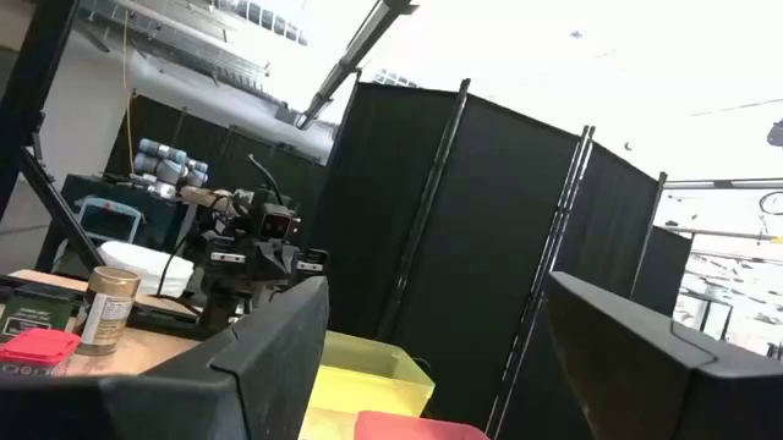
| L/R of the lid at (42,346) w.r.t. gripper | left |
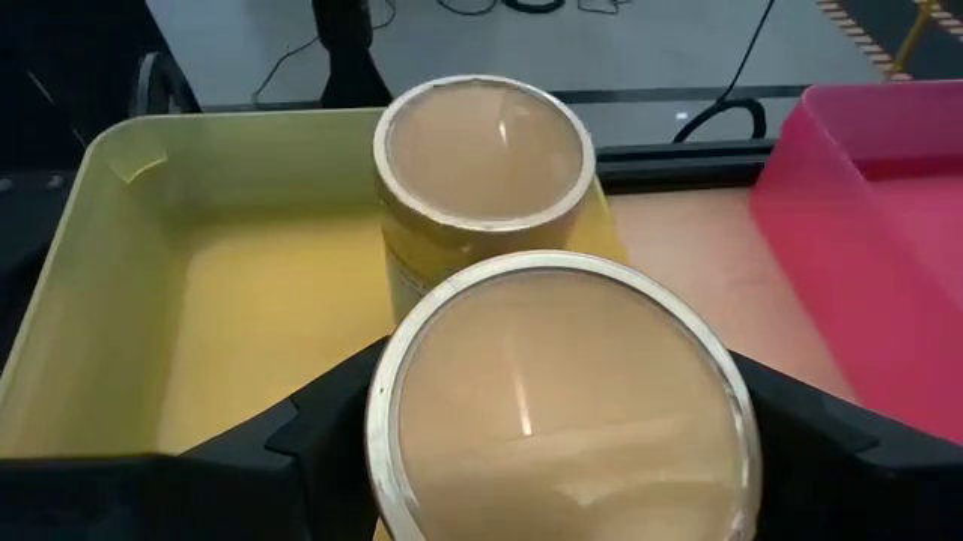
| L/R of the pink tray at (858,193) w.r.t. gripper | right |
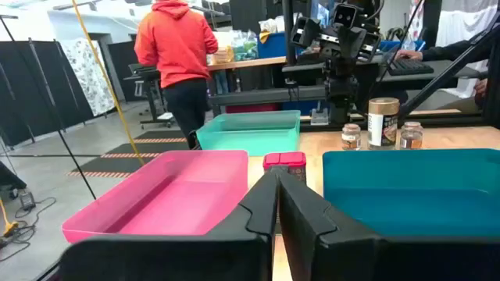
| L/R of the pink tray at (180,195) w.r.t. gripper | left |
